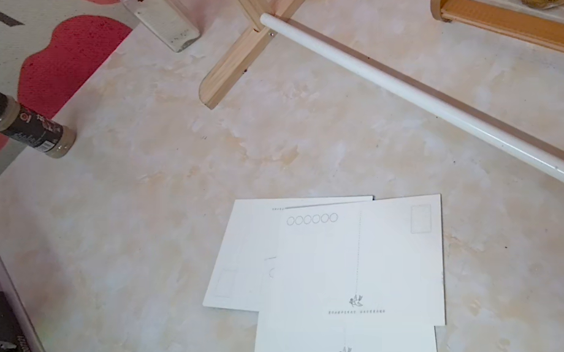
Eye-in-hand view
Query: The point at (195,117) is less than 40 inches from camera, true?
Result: Yep
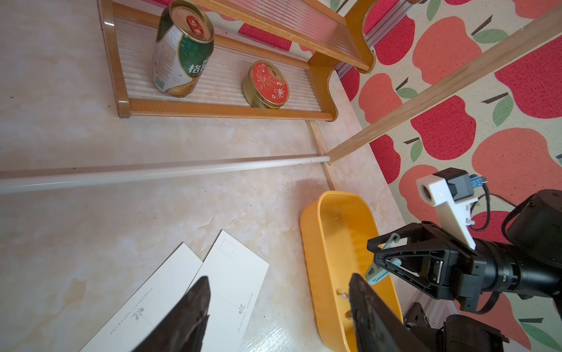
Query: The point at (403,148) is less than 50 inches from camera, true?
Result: Yep
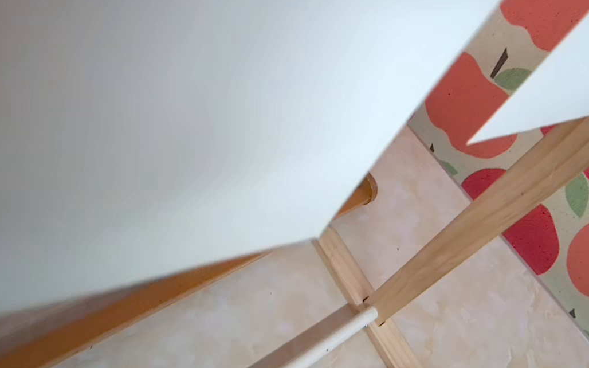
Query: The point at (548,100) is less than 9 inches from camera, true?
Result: Yep
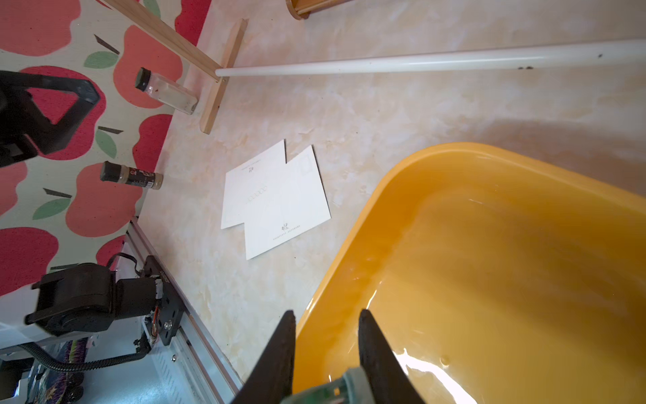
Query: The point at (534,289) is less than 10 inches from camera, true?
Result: Yep
